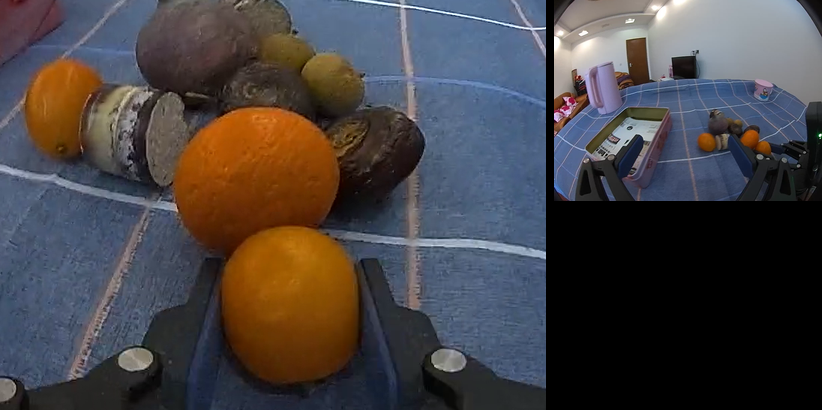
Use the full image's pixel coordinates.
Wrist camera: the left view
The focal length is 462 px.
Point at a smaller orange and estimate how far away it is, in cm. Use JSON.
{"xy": [291, 303], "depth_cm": 9.6}
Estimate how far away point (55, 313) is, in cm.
11.9
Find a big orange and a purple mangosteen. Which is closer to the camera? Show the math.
Big orange: at (254, 176), depth ≈ 11.5 cm
Purple mangosteen: at (196, 44), depth ≈ 17.1 cm
Compare the depths: 11.5 < 17.1
Closer to the camera: big orange
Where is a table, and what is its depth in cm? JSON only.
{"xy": [543, 102], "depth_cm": 20.3}
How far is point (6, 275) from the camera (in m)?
0.125
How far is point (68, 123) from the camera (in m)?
0.155
